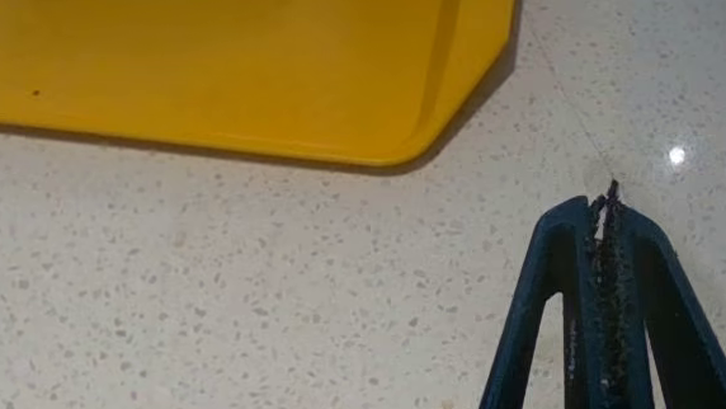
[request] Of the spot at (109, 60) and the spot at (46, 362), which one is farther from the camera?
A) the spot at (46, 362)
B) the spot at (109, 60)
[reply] B)
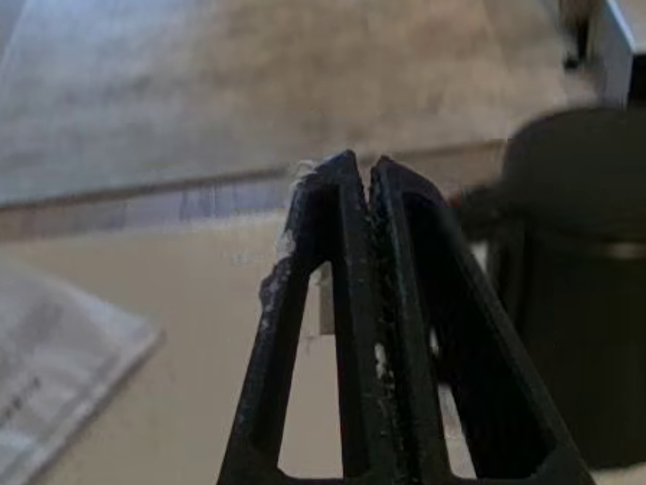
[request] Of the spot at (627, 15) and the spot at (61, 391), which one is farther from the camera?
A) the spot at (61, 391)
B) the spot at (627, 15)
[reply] B)
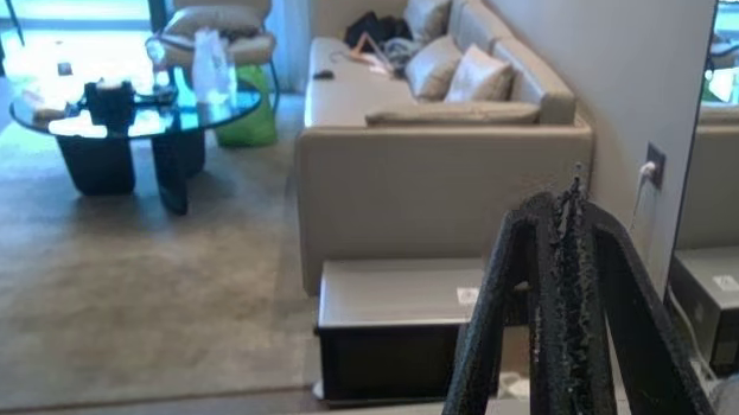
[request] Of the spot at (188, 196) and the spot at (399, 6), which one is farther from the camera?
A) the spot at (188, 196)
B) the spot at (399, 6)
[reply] B)
